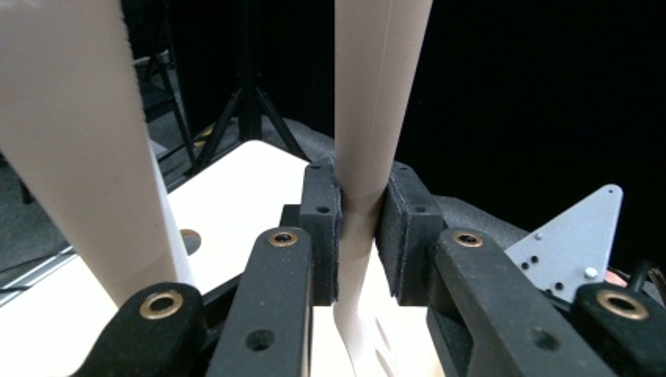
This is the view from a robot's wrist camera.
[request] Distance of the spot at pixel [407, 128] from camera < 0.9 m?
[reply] Nope
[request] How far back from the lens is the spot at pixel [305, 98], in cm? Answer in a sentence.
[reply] Along the camera's viewing axis, the spot at pixel [305, 98] is 152.9 cm out.
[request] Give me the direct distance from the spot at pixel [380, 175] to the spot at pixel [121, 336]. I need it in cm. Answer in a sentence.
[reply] The estimated distance from the spot at pixel [121, 336] to the spot at pixel [380, 175] is 6.6 cm.
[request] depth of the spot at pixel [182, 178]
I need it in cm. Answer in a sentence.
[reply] From the viewpoint of this photo, the spot at pixel [182, 178] is 145.1 cm away.
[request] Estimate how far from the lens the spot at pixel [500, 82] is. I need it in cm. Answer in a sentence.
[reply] Looking through the camera, the spot at pixel [500, 82] is about 106.8 cm away.
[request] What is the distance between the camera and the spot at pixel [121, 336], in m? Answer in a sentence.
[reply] The spot at pixel [121, 336] lies at roughly 0.052 m from the camera.
